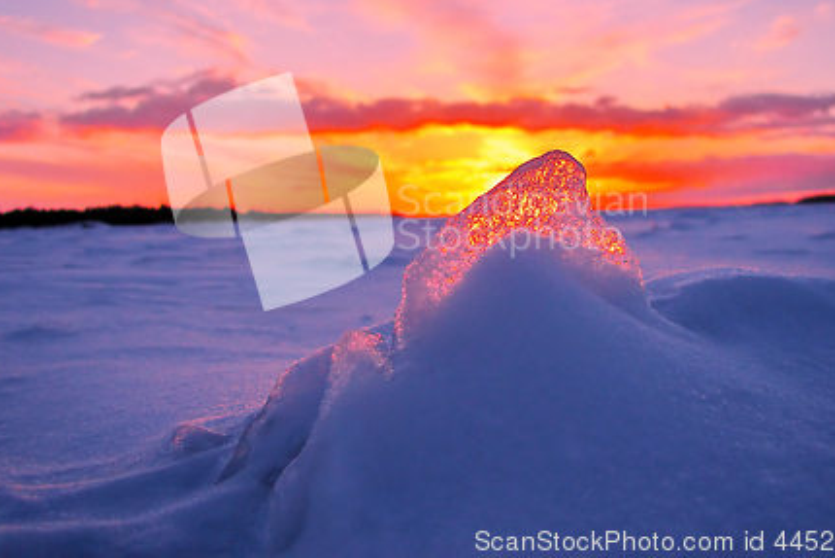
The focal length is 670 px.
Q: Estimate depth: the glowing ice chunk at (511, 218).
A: ~55.2cm
